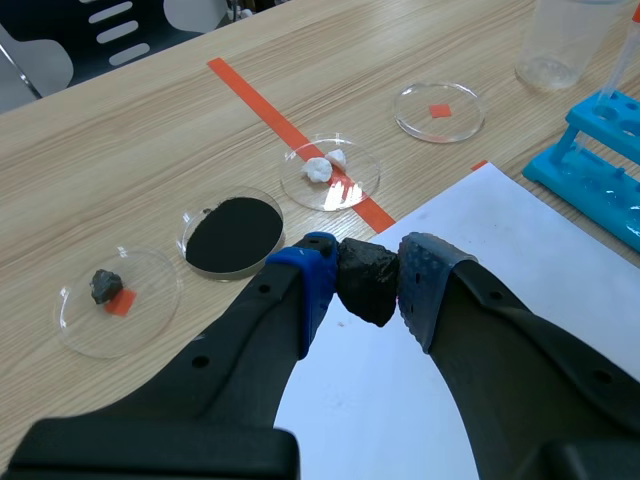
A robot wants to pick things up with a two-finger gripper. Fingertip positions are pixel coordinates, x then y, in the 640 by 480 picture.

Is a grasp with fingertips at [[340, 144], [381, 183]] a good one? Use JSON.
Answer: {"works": false, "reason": "misses"}

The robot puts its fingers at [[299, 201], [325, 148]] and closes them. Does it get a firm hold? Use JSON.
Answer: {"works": false, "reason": "blocked"}

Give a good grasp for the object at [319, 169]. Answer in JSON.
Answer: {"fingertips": [[310, 149], [326, 203]]}

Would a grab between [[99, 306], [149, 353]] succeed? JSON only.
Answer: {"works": false, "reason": "finger_hits_object"}

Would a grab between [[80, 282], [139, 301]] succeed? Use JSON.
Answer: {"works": true}

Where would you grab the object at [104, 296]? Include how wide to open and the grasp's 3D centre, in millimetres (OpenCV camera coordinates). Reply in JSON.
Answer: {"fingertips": [[88, 286], [130, 298]], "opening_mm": 39, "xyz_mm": [-166, 35, 302]}

